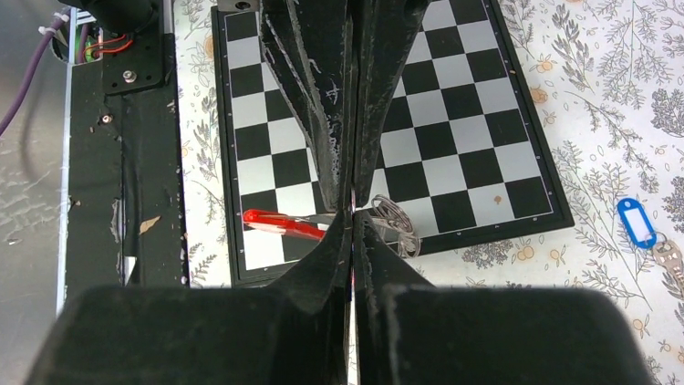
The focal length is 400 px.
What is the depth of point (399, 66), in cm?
12.8
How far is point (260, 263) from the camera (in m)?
0.36
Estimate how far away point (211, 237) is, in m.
0.39
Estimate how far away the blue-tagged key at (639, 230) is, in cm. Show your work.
Physical span ~ 4.9 cm
Edge pixels: (624, 199), (648, 248)
Span in the image = sqrt((648 - 624)**2 + (248 - 199)**2) = 55 px
Depth = focal length * physical span / span in the image = 400 * 4.9 / 55 = 35.6 cm
